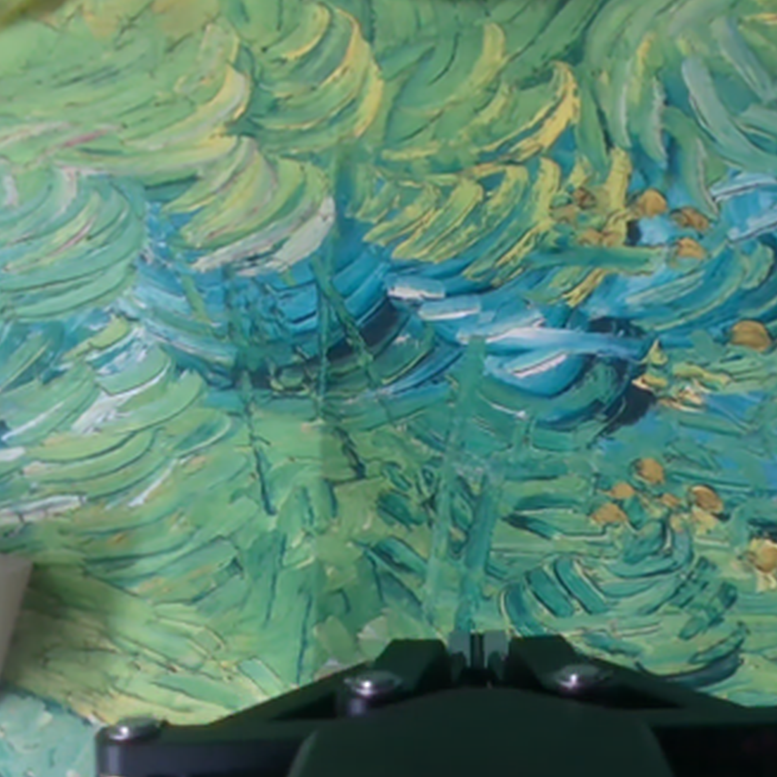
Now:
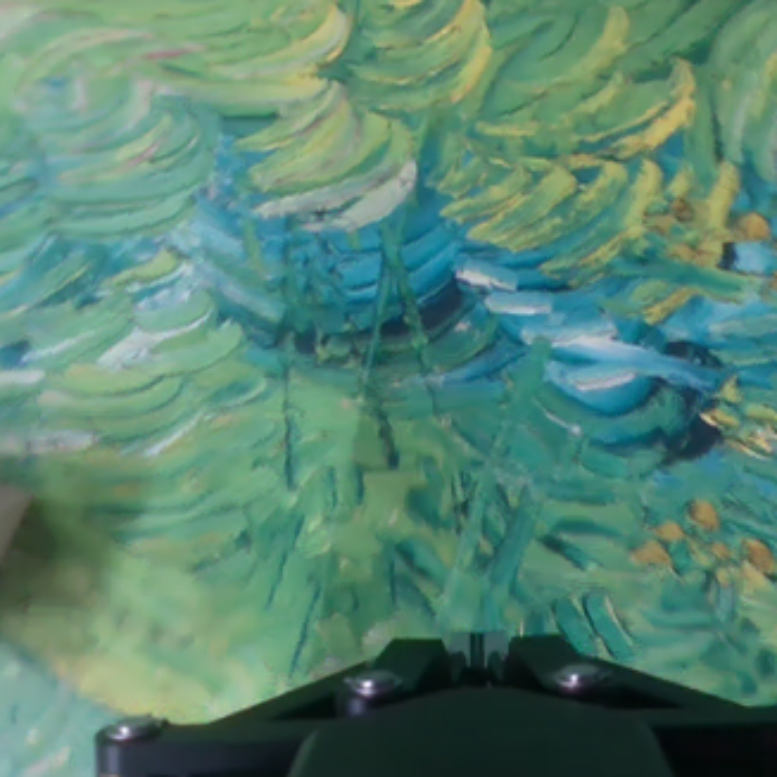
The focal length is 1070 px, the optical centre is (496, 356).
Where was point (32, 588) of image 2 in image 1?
[47, 642]
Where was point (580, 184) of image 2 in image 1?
[487, 191]
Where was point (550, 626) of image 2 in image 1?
[526, 595]
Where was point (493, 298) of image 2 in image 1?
[425, 308]
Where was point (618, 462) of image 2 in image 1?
[564, 437]
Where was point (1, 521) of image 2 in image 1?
[8, 588]
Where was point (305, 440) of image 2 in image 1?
[275, 467]
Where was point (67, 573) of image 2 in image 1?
[78, 624]
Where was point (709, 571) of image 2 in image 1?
[663, 520]
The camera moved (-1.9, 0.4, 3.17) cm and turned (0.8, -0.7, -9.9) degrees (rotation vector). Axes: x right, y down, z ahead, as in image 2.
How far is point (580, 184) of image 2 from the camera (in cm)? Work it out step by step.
Same point in image 1: (487, 191)
Lens distortion: small
Without the rotation = (487, 191) rotated by (-0.8, 0.7, 9.9) degrees = (527, 208)
Parallax in x = 527 - 580 = -53 px
Pixels from centre = 527 - 496 = 31 px
Depth = (focal length * move right - pixels from centre * move ahead) / parallax = (1070 * (-1.9) - 31 * 3.17) / (-53) = (-2033 - 98.27) / (-53) = -2131.27 / (-53) = 40.2 cm
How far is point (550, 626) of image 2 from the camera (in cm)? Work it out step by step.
Same point in image 1: (526, 595)
Lens distortion: small
Without the rotation = (526, 595) rotated by (-0.8, 0.7, 9.9) degrees = (496, 613)
Parallax in x = 496 - 550 = -54 px
Pixels from centre = 496 - 496 = 0 px
Depth = (focal length * move right - pixels from centre * move ahead) / parallax = (1070 * (-1.9) - 0 * 3.17) / (-54) = (-2033 - 0) / (-54) = -2033 / (-54) = 37.6 cm
